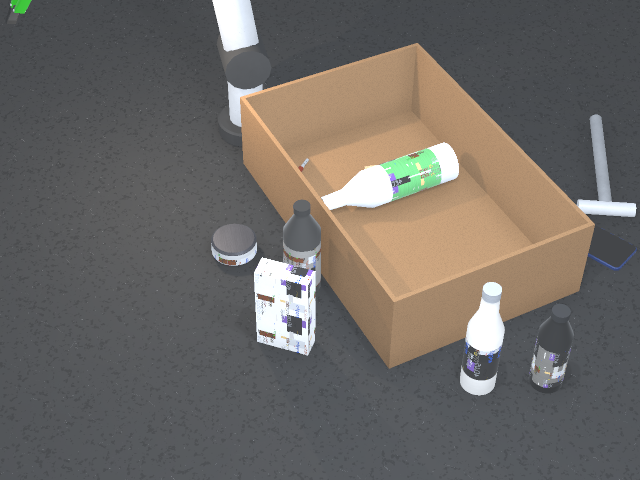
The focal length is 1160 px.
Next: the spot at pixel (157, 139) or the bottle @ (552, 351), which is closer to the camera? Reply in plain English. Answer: It looks like the bottle @ (552, 351) is nearer.
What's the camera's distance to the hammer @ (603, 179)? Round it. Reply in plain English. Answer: Looks like 2.3 metres.
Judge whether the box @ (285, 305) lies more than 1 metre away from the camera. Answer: Yes.
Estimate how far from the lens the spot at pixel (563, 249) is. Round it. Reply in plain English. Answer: About 2.0 metres from the camera.
